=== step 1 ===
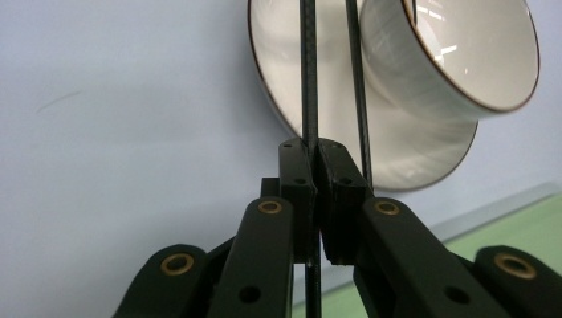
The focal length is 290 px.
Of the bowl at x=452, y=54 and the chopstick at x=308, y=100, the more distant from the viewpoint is the bowl.
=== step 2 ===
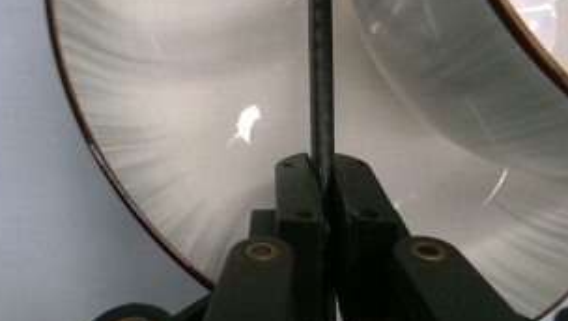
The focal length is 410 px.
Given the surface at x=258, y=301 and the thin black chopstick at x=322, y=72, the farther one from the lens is the thin black chopstick at x=322, y=72.
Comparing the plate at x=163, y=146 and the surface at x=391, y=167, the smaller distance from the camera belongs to the plate at x=163, y=146.
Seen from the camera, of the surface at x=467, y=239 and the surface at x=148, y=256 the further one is the surface at x=467, y=239.
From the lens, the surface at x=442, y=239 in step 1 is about 216 mm away.
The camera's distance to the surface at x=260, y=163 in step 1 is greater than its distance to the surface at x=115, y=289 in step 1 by 39 mm.
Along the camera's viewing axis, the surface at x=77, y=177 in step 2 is 109 mm out.
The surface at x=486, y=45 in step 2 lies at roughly 68 mm from the camera.
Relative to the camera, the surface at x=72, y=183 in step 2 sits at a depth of 108 mm.
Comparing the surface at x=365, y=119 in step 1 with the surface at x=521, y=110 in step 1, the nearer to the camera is the surface at x=365, y=119 in step 1.
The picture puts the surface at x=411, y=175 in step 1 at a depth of 184 mm.
